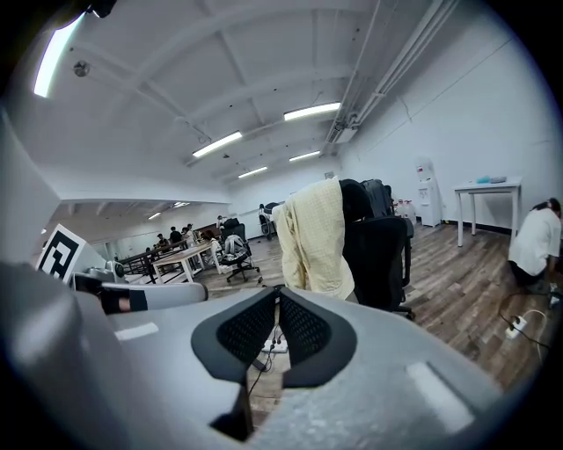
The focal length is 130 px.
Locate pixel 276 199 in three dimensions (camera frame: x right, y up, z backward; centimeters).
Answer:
(-10.7, 98.9, -566.3)

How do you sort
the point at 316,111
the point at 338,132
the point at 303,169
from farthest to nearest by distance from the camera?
the point at 303,169, the point at 338,132, the point at 316,111

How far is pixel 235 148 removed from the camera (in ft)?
12.332

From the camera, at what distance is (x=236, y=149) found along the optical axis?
3.870 m

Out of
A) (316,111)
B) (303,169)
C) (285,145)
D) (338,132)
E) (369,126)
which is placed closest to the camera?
(316,111)

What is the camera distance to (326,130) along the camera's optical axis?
3.897m

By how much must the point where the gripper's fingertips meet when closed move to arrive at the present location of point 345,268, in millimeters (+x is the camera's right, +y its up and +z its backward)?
(147, -46, -149)

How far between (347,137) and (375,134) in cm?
106.0

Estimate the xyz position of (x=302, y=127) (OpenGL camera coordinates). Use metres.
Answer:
(0.706, 2.914, -3.535)

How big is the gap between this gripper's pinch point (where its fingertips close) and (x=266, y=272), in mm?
2346

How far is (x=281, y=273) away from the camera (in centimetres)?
209.1

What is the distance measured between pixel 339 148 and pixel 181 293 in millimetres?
6270

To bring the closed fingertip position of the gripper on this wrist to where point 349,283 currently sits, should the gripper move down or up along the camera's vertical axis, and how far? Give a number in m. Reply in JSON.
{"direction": "down", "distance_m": 0.077}

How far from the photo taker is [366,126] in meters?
2.819

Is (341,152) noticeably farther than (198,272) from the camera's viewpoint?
Yes

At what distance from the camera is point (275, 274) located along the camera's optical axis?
2114 mm

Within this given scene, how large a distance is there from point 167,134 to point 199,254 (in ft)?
10.271

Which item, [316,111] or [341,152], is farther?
[341,152]

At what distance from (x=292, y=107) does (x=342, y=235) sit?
154.42 inches

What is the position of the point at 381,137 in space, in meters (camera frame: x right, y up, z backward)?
(2.533, 2.097, -2.479)

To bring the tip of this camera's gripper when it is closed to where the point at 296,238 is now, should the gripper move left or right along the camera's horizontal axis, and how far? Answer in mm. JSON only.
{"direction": "right", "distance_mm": 46}

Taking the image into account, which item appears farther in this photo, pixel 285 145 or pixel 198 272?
pixel 285 145

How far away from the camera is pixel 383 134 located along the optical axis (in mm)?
2357

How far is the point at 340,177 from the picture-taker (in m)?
5.440

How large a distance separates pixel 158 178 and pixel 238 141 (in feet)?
7.897

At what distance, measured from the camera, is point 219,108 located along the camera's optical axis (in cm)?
221.3

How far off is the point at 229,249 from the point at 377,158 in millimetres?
4248
